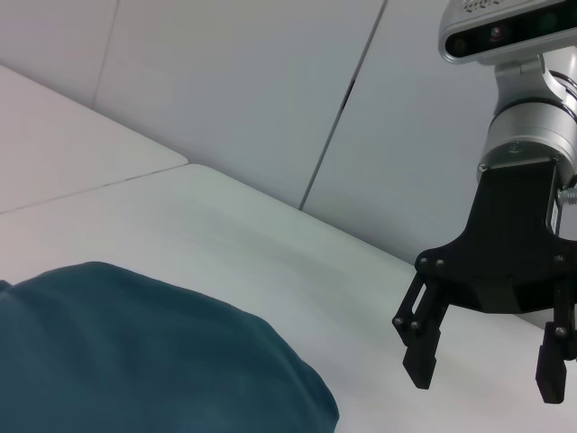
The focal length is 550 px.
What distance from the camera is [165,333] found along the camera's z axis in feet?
1.10

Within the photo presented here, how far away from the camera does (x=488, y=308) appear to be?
1.057ft

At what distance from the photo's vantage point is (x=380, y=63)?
732mm

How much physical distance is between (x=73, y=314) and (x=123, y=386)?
7.0cm

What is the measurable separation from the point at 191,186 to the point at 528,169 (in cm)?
47.3

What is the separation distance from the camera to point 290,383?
326 mm

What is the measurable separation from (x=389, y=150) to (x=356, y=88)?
3.73 inches

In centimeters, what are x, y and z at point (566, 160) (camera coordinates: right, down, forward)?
(18.1, -3.9, 35.4)

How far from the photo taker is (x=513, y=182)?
35.4 cm

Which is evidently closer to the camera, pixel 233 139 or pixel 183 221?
pixel 183 221

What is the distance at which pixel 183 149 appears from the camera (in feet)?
2.81

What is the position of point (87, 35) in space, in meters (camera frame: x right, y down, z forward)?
(-0.302, -0.286, 0.858)

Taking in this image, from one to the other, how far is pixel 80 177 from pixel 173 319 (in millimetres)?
349

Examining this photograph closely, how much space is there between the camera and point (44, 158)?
0.64 meters

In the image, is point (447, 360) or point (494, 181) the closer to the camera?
point (494, 181)

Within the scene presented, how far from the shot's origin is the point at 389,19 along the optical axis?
2.347 ft

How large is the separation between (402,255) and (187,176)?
325 millimetres

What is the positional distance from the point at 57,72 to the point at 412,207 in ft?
1.96

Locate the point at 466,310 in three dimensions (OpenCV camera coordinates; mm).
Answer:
(230, 113, 692)

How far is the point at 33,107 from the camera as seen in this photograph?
0.78m

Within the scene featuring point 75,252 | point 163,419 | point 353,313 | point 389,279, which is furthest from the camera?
point 389,279

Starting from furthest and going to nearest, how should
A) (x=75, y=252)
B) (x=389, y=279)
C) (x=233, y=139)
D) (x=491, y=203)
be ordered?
(x=233, y=139)
(x=389, y=279)
(x=75, y=252)
(x=491, y=203)

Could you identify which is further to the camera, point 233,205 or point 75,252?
point 233,205
